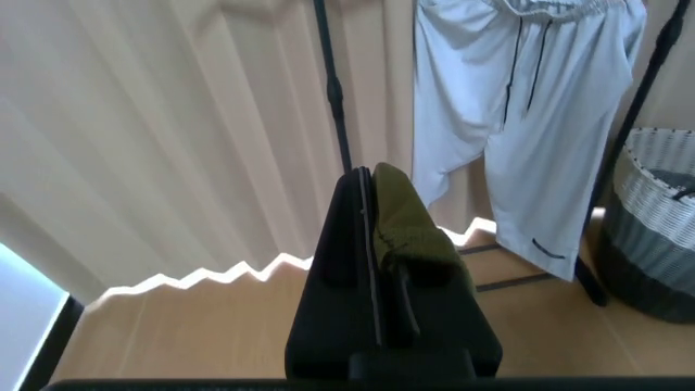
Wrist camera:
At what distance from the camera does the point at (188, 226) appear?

126.3 centimeters

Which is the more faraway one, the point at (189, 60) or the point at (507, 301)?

The point at (507, 301)

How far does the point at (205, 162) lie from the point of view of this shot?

105.5 centimeters

